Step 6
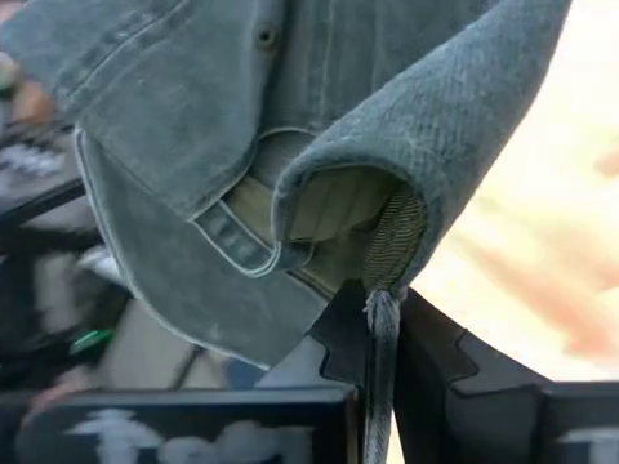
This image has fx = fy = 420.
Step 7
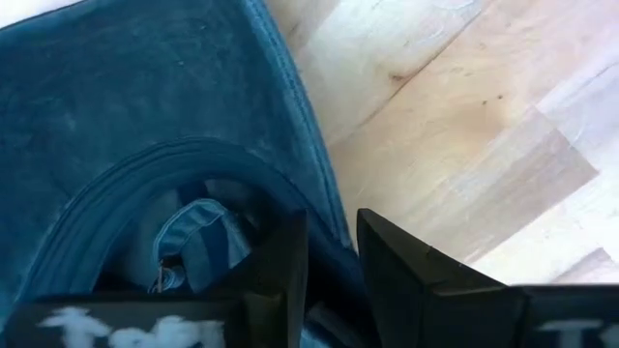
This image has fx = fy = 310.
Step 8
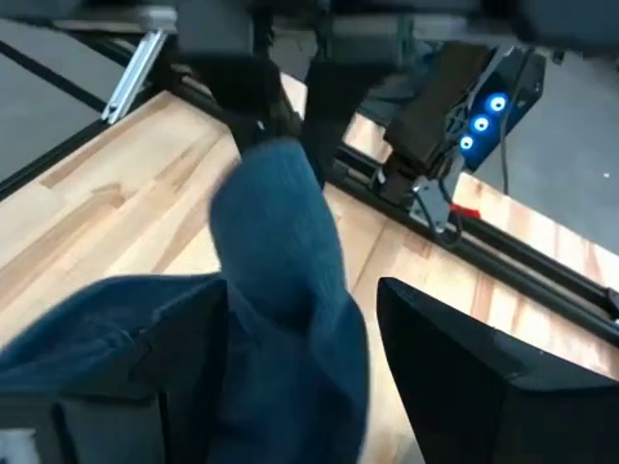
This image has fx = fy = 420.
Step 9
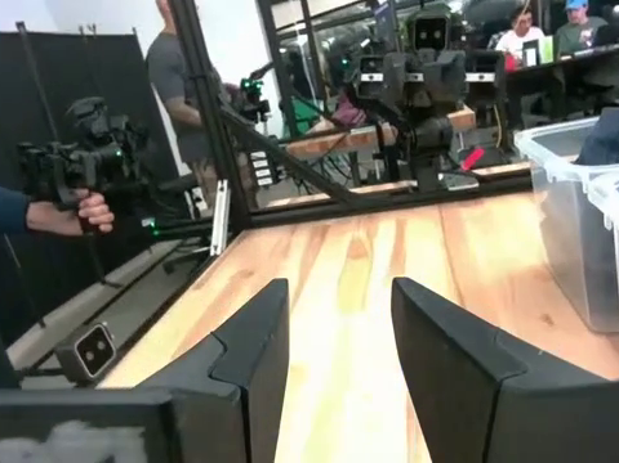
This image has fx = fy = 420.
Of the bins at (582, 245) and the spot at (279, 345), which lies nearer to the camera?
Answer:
The spot at (279, 345).
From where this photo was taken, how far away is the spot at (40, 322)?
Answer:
~2.576 metres.
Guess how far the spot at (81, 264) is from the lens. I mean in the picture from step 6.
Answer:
~0.667 metres.
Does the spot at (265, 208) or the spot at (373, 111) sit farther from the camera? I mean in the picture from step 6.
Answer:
The spot at (265, 208).
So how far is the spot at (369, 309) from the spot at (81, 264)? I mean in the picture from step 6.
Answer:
~0.685 metres.
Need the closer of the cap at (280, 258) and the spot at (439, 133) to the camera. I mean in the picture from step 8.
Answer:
The cap at (280, 258).
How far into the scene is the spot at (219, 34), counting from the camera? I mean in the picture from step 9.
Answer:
~3.201 metres.
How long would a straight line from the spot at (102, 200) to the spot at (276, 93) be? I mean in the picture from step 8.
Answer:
~0.384 metres.
